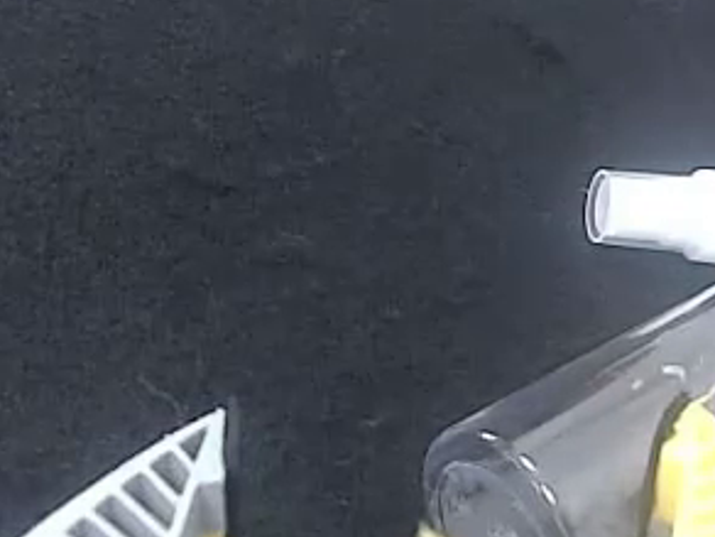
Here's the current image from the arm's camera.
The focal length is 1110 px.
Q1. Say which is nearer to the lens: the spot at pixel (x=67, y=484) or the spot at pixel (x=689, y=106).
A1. The spot at pixel (x=67, y=484)

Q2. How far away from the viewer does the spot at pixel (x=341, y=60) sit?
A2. 0.281 meters

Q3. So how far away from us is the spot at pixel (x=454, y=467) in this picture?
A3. 0.189 meters

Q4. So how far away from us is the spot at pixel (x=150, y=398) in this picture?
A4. 0.213 meters

